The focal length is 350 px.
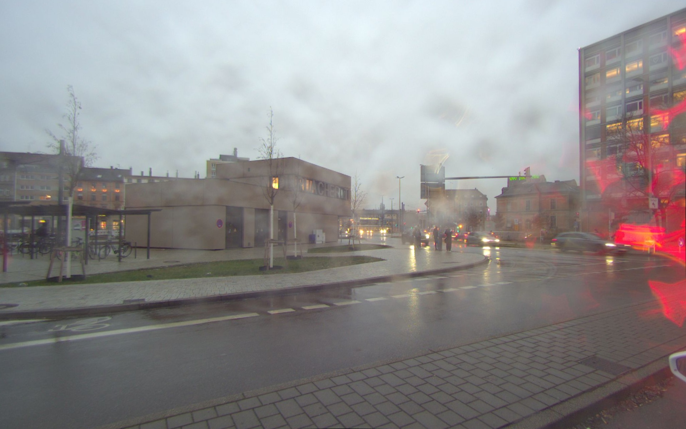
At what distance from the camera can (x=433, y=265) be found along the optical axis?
12388 mm

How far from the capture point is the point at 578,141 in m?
73.2

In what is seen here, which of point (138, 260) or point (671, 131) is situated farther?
point (138, 260)

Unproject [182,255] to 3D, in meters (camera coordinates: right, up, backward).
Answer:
(-8.87, -1.99, -19.12)

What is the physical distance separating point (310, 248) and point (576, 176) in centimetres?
7098

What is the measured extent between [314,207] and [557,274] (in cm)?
2624

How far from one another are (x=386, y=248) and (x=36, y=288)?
18284 mm

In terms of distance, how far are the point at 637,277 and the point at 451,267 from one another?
19942 mm

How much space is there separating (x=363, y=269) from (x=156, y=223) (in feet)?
63.4

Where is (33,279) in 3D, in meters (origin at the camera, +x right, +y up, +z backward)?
(-9.56, -1.84, -10.77)

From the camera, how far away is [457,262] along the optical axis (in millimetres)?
13942

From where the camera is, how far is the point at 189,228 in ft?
77.8

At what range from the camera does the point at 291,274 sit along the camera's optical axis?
10392 mm

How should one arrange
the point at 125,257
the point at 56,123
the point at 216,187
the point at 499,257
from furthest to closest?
the point at 499,257, the point at 216,187, the point at 125,257, the point at 56,123

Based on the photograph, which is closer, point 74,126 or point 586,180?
point 74,126

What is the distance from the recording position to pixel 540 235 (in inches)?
2302

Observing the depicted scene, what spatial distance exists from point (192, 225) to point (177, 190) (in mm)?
2725

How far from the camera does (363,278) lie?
32.4 feet

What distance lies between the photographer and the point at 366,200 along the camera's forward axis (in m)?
26.2

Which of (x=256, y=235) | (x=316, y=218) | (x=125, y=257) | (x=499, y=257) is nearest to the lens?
(x=125, y=257)

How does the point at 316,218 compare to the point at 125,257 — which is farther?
the point at 316,218

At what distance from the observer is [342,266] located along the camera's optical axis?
12492 mm

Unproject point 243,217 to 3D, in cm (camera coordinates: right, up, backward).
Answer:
(-740, -1, -2557)
